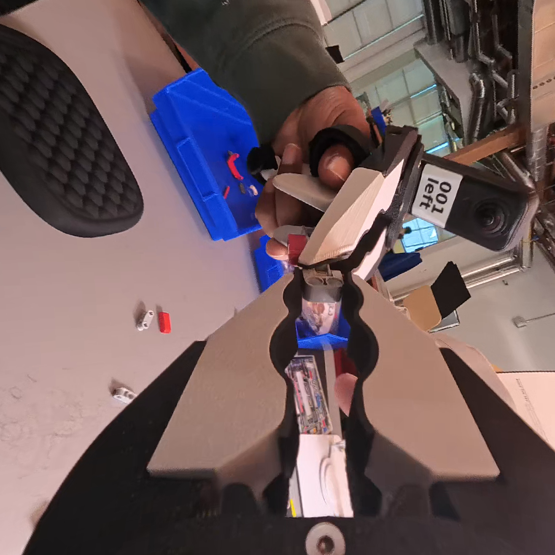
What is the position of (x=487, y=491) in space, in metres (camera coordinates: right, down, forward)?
(0.037, 0.038, 0.052)

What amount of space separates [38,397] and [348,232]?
0.815ft

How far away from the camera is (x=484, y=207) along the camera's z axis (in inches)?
8.55

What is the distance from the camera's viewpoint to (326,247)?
0.142m

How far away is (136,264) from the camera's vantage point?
38.9 centimetres

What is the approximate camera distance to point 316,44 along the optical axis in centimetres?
24.6

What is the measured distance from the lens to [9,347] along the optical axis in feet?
0.848

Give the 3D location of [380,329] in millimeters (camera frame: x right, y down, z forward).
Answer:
(31, 16, 95)

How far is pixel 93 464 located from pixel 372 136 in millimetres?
213

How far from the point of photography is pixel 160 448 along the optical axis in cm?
6.8

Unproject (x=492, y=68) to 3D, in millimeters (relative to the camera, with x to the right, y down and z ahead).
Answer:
(3011, -2861, 4557)

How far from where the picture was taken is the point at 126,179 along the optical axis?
1.311 ft

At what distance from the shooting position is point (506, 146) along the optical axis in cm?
414.8

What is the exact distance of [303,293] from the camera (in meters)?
0.135
